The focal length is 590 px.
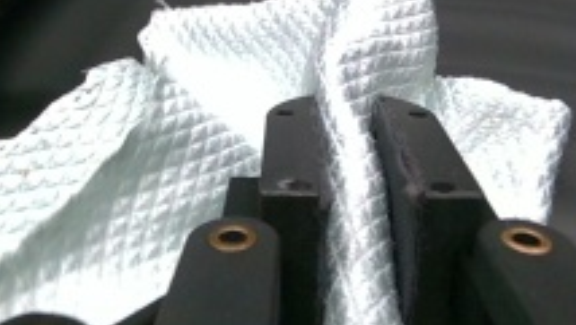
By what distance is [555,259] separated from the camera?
6.6 centimetres

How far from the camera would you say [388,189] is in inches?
3.46

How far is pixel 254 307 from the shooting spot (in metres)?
0.060

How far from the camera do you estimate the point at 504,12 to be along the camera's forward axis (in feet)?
0.724

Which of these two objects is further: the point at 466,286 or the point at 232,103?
the point at 232,103

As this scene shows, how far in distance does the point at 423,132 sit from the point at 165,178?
0.050 m

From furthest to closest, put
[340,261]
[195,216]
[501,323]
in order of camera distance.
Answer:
[195,216]
[340,261]
[501,323]

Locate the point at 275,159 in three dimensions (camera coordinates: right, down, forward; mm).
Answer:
(-2, -1, 82)

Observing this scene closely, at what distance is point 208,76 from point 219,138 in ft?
0.057

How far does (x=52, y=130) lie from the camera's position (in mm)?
116

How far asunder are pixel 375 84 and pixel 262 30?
0.035m

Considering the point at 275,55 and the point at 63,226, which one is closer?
the point at 63,226

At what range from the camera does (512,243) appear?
2.72 inches

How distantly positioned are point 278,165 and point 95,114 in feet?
0.181

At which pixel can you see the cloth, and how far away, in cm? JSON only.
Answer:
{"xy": [125, 170], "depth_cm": 11.1}

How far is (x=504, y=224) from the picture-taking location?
0.072m

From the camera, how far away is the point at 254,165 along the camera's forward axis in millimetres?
115

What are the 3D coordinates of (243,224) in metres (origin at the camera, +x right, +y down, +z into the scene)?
(-0.005, 0.007, 0.072)
